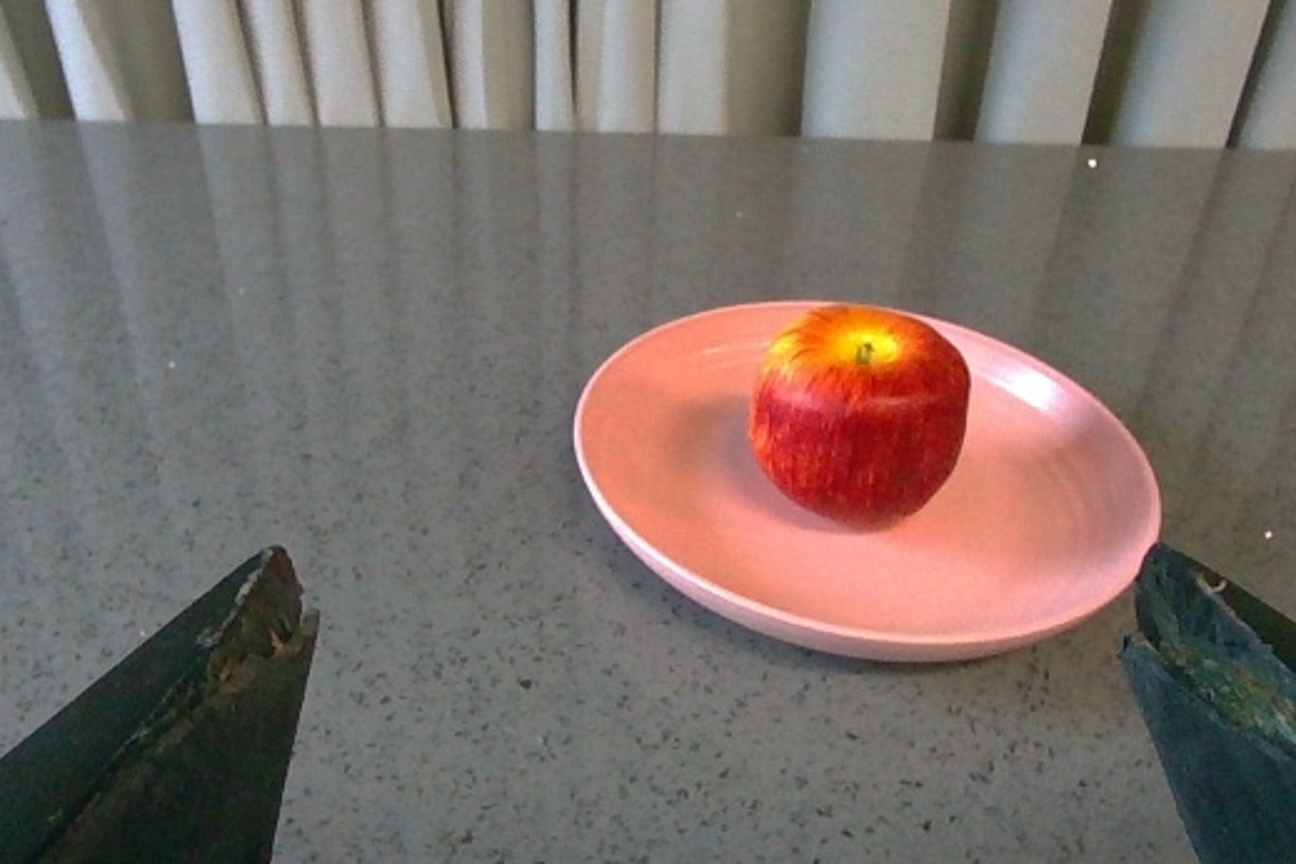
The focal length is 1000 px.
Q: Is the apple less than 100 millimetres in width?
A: yes
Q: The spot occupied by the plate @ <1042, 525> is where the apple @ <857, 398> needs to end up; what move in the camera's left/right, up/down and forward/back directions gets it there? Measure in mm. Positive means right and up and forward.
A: 70, -44, 31
